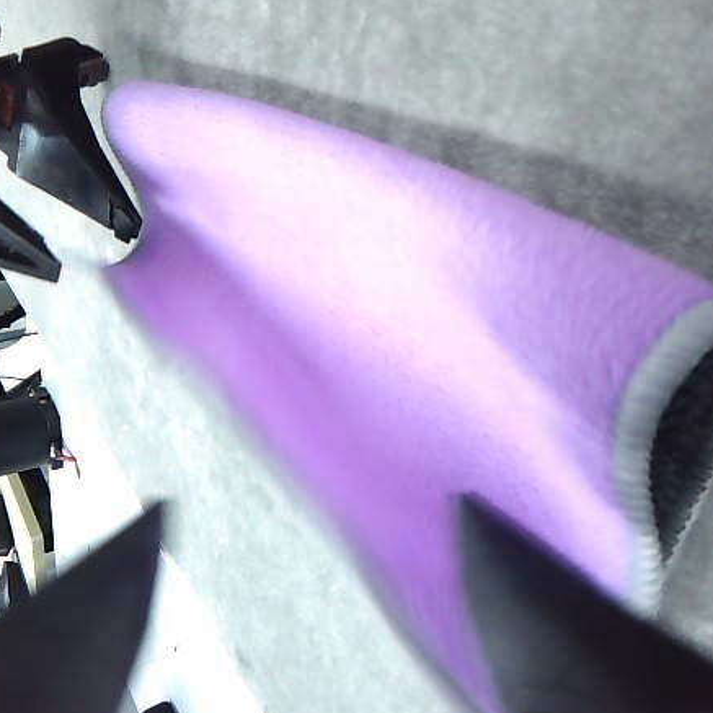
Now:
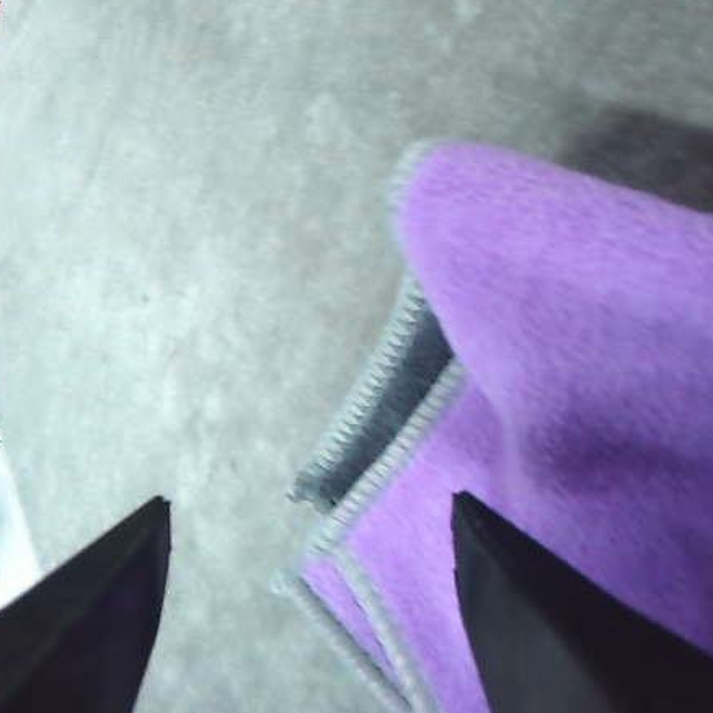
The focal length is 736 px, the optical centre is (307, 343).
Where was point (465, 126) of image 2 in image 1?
[141, 34]
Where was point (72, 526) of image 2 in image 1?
[84, 369]
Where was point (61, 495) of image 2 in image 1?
[74, 353]
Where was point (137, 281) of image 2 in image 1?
hidden
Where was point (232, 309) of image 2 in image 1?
hidden
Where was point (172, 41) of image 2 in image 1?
[18, 7]
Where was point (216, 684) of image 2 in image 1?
[158, 415]
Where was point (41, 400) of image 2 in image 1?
[47, 298]
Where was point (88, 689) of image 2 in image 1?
on the gripper
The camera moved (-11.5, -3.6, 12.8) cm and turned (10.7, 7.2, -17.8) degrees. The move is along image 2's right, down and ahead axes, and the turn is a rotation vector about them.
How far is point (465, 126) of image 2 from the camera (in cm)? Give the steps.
Match in image 1: (141, 34)
Lens distortion: small
With the camera's turn undone = (141, 34) rotated by (-10.7, -7.2, 17.8) degrees = (136, 130)
Disparity in x = 136 - 465 = -329 px
Pixels from centre = 136 - 307 = -171 px
Depth = (focal length × move right - pixels from centre × move ahead) / disparity = (736 × (-11.5) - (-171) × 12.8) / (-329) = (-8464 - (-2188.8)) / (-329) = -6275.2 / (-329) = 19.1 cm
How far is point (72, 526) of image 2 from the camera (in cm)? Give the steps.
Match in image 1: (84, 369)
Lens distortion: small
With the camera's turn undone = (84, 369) rotated by (-10.7, -7.2, 17.8) degrees = (-44, 422)
Disparity in x = -44 - 72 = -116 px
Pixels from centre = -44 - 307 = -351 px
Depth = (focal length × move right - pixels from centre × move ahead) / disparity = (736 × (-11.5) - (-351) × 12.8) / (-116) = (-8464 - (-4492.8)) / (-116) = -3971.2 / (-116) = 34.2 cm
